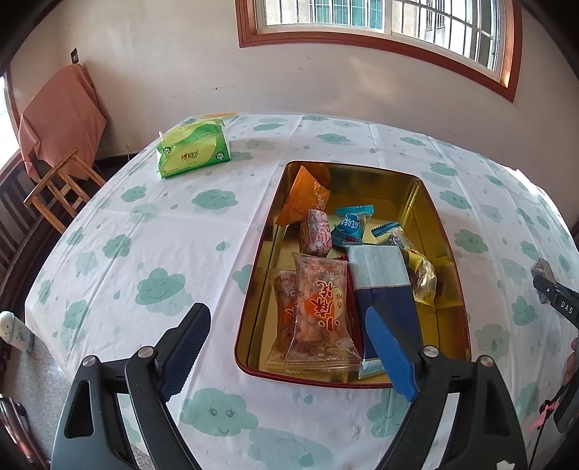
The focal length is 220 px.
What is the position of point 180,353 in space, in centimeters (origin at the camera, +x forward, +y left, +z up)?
(7.2, 4.2, -4.2)

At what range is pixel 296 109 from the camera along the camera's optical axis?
106.1 centimetres

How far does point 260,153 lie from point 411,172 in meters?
0.27

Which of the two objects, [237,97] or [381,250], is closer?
[381,250]

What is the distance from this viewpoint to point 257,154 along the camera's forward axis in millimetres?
372

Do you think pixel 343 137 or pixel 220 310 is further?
pixel 343 137

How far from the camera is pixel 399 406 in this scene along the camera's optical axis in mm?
133

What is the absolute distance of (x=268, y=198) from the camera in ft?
0.96

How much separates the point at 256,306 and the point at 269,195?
16.8cm

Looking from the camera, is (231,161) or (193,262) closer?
(193,262)

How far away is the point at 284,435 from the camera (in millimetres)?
127

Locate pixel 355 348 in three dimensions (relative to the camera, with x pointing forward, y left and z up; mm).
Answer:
(143, -48, -74)

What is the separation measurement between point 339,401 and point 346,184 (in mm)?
245

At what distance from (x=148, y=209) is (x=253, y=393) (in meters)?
0.30

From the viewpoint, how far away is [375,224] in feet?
0.85

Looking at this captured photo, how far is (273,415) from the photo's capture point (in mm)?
138

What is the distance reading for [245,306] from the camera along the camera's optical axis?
14.8 cm

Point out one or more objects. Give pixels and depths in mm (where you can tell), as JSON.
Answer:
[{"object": "green tissue pack", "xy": [194, 152], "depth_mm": 329}, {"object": "gold toffee tin", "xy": [427, 203], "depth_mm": 217}, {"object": "wooden chair", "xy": [50, 186]}, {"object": "blue-grey bar", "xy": [384, 278], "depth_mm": 178}, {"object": "orange peanut packet", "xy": [318, 307], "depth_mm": 155}]
